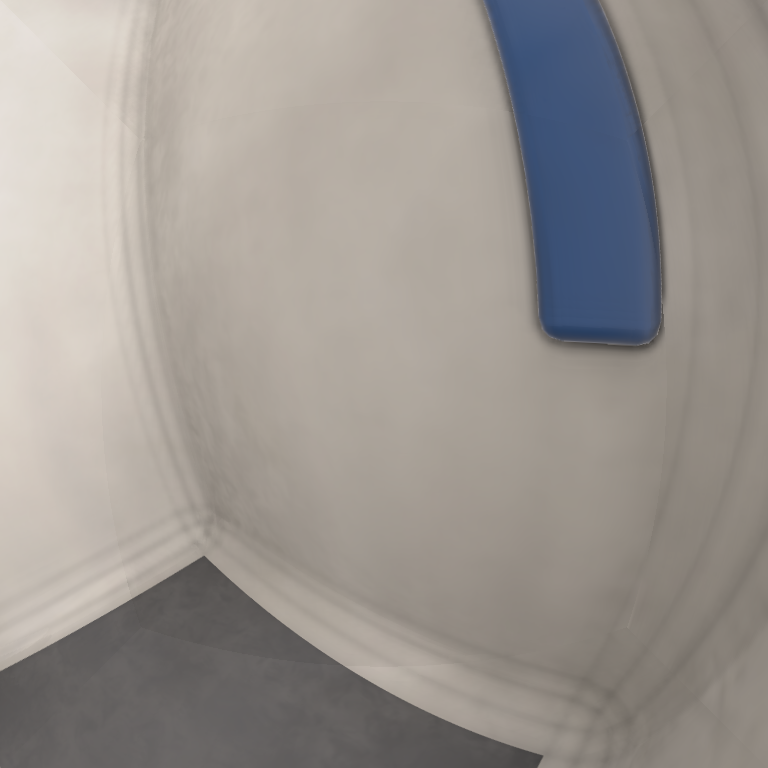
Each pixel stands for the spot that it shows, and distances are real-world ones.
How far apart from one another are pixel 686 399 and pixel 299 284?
24.4cm

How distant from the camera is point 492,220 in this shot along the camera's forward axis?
0.504 feet

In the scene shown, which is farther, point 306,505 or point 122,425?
point 122,425

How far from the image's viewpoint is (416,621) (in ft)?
0.959

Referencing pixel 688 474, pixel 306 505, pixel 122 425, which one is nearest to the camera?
pixel 688 474

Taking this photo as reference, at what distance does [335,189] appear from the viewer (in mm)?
200

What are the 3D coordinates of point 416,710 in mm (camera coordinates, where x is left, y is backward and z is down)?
(-31, -240, 308)

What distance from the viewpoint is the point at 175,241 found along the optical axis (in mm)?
350

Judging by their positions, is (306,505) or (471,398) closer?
(471,398)

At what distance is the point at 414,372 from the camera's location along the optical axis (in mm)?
209

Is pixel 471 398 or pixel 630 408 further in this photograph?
pixel 471 398

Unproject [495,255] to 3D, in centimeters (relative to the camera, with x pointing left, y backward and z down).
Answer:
(-5.3, -15.9, -6.1)

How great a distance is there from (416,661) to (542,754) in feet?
0.527

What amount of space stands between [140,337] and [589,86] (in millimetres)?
556

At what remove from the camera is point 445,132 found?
0.150m

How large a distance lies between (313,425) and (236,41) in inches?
14.52

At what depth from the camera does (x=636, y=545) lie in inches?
5.96

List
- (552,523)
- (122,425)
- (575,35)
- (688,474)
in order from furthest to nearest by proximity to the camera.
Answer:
(122,425), (552,523), (688,474), (575,35)

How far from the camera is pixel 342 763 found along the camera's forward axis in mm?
187

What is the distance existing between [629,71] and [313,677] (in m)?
0.518

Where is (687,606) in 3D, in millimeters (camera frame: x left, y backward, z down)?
(-170, -122, 125)

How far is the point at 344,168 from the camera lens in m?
0.191

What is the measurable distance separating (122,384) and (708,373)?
60.4cm
